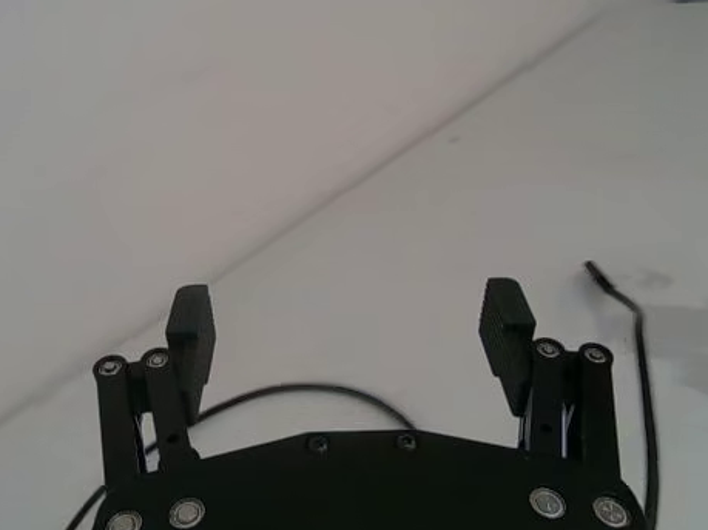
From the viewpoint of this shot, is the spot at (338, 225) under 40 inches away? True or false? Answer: true
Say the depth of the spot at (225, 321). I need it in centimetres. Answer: Approximately 49.9 centimetres.
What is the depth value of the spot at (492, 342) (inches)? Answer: Its depth is about 6.6 inches.
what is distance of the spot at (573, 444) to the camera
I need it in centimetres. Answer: 13.6 centimetres.
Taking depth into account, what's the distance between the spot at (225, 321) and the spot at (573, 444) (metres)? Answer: I get 0.394 metres.
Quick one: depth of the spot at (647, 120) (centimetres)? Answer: Close to 61.2 centimetres.
